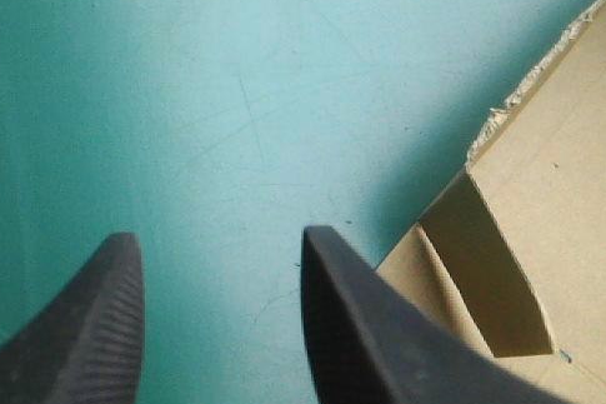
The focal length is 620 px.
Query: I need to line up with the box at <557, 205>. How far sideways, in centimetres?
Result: right 21.7
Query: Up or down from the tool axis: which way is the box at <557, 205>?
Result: down
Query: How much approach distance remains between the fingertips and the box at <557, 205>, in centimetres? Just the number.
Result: 24.5
